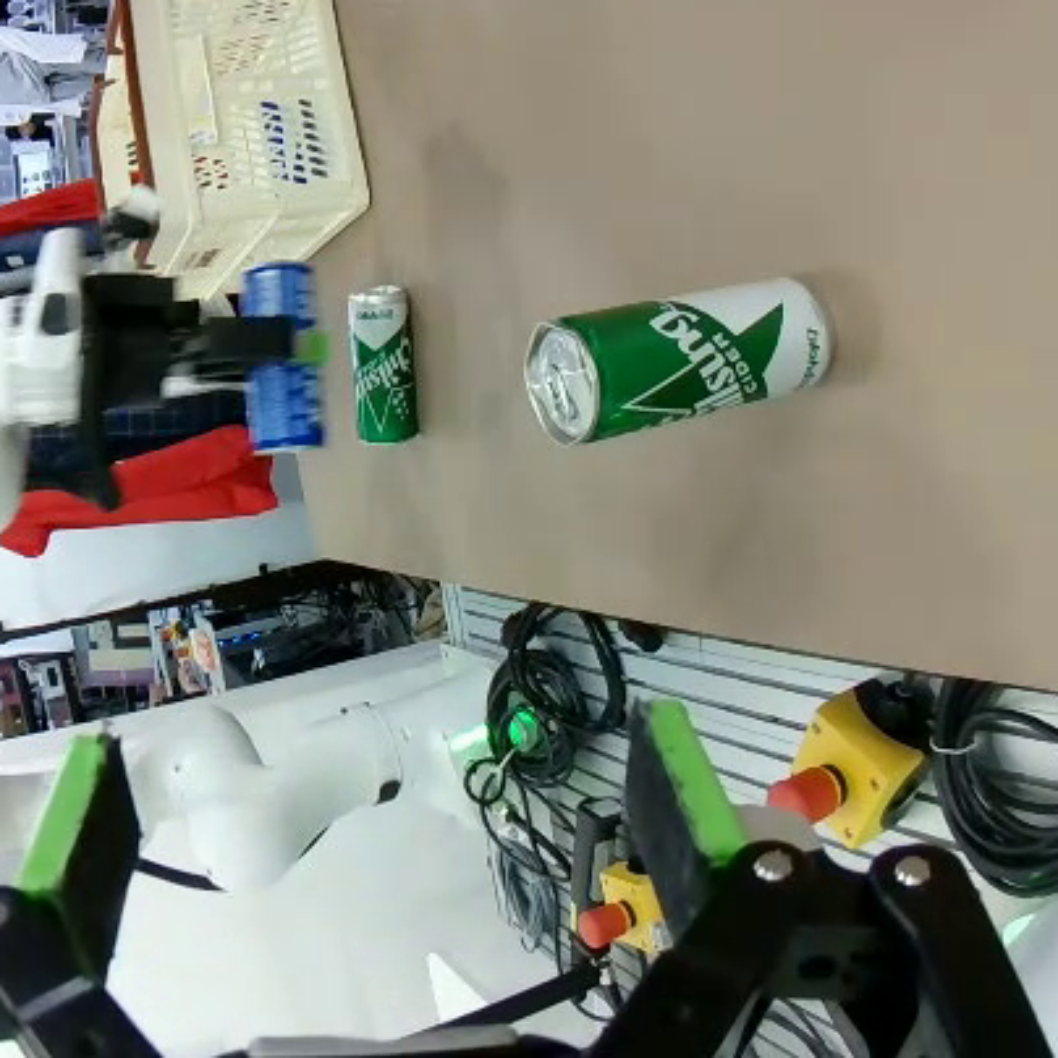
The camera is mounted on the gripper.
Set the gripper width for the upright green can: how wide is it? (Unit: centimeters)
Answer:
5 cm
